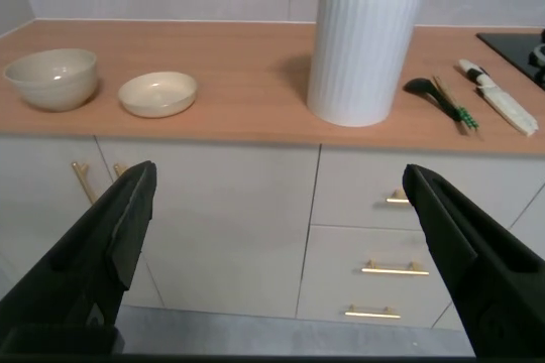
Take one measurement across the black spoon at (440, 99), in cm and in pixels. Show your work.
Actual span ≈ 10.2 cm
Endpoints: (409, 80), (458, 110)
Span in the image = √((458 - 409)² + (110 - 80)²) = 57 px
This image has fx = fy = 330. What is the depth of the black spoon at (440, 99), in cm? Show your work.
Depth = focal length × actual span / span in the image = 330 × 10.2 / 57 = 59.1 cm
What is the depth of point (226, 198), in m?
0.634
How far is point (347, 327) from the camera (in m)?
1.019
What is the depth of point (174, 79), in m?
0.615
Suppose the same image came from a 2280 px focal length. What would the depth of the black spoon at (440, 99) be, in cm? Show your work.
Depth = focal length × actual span / span in the image = 2280 × 10.2 / 57 = 408.0 cm
